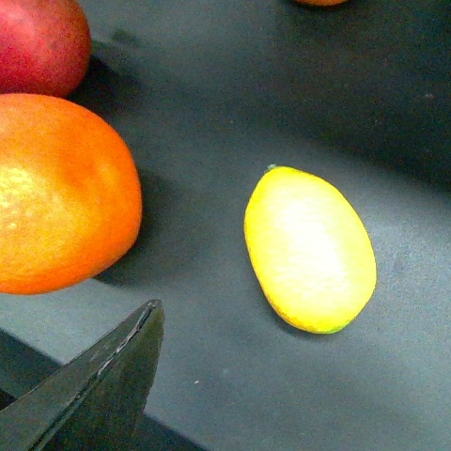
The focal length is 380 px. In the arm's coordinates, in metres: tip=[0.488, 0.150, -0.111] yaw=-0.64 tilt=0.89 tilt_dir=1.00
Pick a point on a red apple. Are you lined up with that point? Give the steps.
Red apple: at (28, 42)
Spot straight below the gripper: (310, 342)
Offset right in the picture: about -0.151 m
Offset up in the picture: about 0.152 m
Picture right, in the arm's axes = (cos(yaw), sin(yaw)) = (cos(-0.64), sin(-0.64)) = (0.802, -0.597)
Picture up, in the arm's axes = (-sin(yaw), cos(yaw)) = (0.597, 0.802)
Move = offset right * picture right + offset up * picture up = -0.151 * (0.802, -0.597) + 0.152 * (0.597, 0.802) = (-0.030, 0.212) m
Target = tip + move = (0.488, 0.150) + (-0.030, 0.212) = (0.458, 0.362) m
Length of the move = sqrt((-0.030)^2 + 0.212^2) = 0.214 m
Lined up (within 0.02 m)? 0.214 >= 0.02, so no
